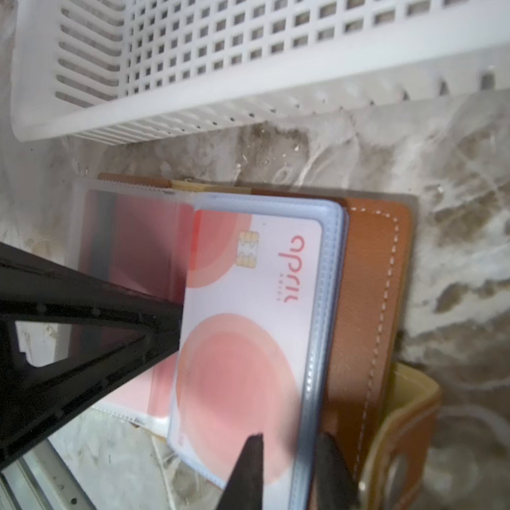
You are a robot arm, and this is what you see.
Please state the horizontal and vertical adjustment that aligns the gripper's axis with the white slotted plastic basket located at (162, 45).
It's 2.2 inches left and 3.9 inches up in the gripper's frame.
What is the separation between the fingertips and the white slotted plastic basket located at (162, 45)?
My estimate: 6.6 inches.
